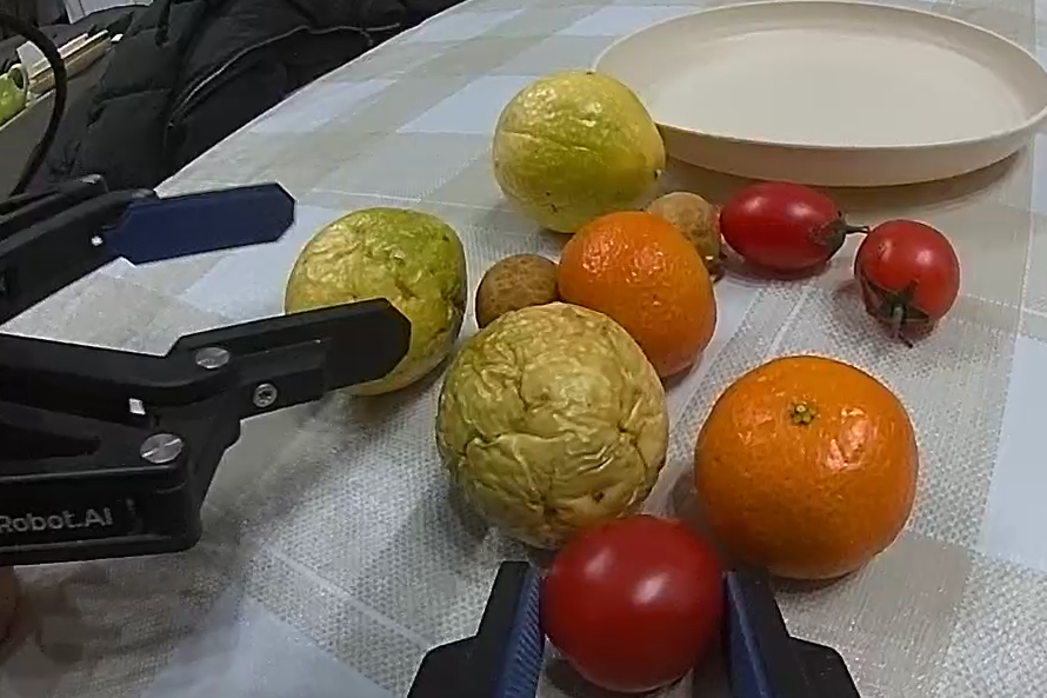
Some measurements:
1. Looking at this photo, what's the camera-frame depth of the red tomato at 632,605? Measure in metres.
0.111 metres
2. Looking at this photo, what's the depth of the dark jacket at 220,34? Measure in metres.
0.670 metres
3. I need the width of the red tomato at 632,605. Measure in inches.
1.2 inches
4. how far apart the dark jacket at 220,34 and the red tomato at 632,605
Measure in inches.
34.6 inches
